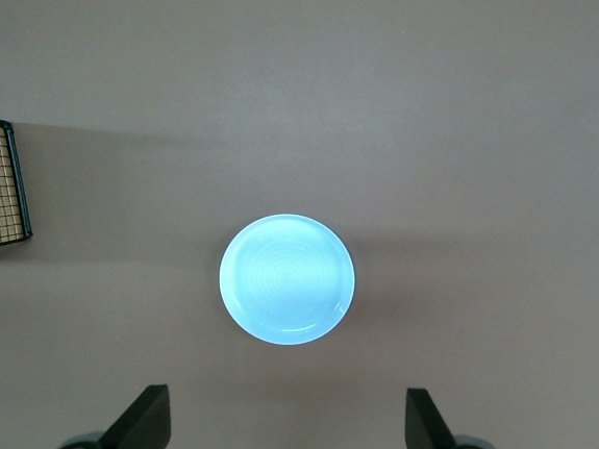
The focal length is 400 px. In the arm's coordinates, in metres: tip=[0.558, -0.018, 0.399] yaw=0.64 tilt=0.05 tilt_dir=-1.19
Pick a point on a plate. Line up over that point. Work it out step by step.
Plate: at (286, 278)
Where the gripper would land: (311, 248)
Gap right in the picture ≈ -0.034 m
Gap up in the picture ≈ -0.043 m
Picture right, in the arm's axes = (cos(yaw), sin(yaw)) = (cos(0.64), sin(0.64)) = (0.802, 0.597)
Picture up, in the arm's axes = (-sin(yaw), cos(yaw)) = (-0.597, 0.802)
Move = gap right × picture right + gap up × picture up = -0.034 × (0.802, 0.597) + (-0.043) × (-0.597, 0.802) = (-0.002, -0.055) m
Goal = tip + move = (0.558, -0.018) + (-0.002, -0.055) = (0.556, -0.073) m
Distance to move = √((-0.002)² + (-0.055)²) = 0.055 m
Lined up already (within 0.02 m)? 0.055 ≥ 0.02, so no
